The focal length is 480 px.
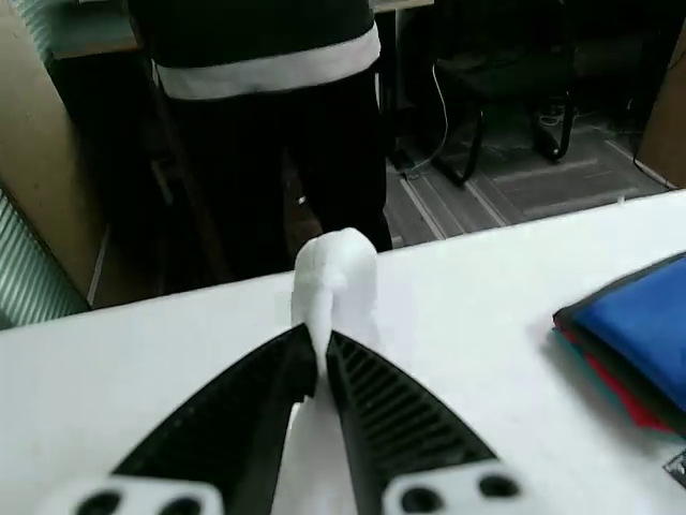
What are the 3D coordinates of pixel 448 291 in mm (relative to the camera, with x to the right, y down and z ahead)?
(124, 38, 566)

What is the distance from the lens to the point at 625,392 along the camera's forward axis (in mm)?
412

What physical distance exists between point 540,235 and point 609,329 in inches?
8.95

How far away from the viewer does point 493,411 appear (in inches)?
17.45

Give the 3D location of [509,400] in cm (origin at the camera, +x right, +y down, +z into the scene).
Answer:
(15.5, 13.2, 45.1)

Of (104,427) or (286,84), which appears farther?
(286,84)

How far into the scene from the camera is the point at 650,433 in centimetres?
41.5

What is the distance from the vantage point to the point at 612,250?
0.598m

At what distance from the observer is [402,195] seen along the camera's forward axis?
2108mm

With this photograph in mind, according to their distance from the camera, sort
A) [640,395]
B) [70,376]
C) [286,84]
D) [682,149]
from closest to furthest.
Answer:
[640,395], [70,376], [286,84], [682,149]

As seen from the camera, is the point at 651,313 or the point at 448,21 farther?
the point at 448,21

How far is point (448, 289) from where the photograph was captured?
568 millimetres

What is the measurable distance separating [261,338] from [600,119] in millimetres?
2570

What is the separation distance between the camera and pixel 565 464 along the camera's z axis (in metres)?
0.402

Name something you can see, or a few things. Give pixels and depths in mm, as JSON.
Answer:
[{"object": "chair", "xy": [493, 74], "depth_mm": 1957}]

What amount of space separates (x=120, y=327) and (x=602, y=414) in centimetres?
50.0

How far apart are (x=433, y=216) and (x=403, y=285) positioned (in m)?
1.435

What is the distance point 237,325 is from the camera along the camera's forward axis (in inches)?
21.13
